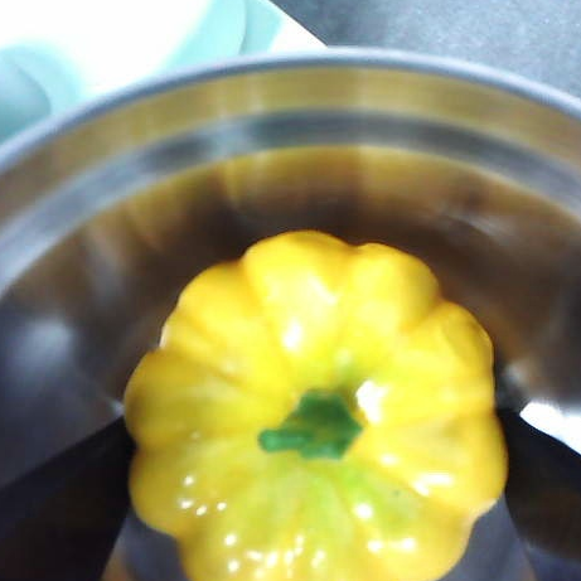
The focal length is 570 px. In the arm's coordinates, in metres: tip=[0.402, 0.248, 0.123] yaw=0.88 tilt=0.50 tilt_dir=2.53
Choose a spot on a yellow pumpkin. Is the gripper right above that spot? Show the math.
Yellow pumpkin: pixel (315, 410)
Going straight down, the gripper lands at: (322, 430)
Error right in the picture: about 0.000 m
Error up in the picture: about 0.006 m
Picture right, in the arm's axes = (cos(yaw), sin(yaw)) = (cos(0.88), sin(0.88)) = (0.637, 0.771)
Picture up, in the arm's axes = (-sin(yaw), cos(yaw)) = (-0.771, 0.637)
Move = error right * picture right + error up * picture up = 0.000 * (0.637, 0.771) + 0.006 * (-0.771, 0.637) = (-0.005, 0.004) m
Goal = tip + move = (0.402, 0.248) + (-0.005, 0.004) = (0.397, 0.252) m
Length of the move = sqrt((-0.005)^2 + 0.004^2) = 0.006 m
Lined up (within 0.02 m)? 0.006 < 0.02, so yes
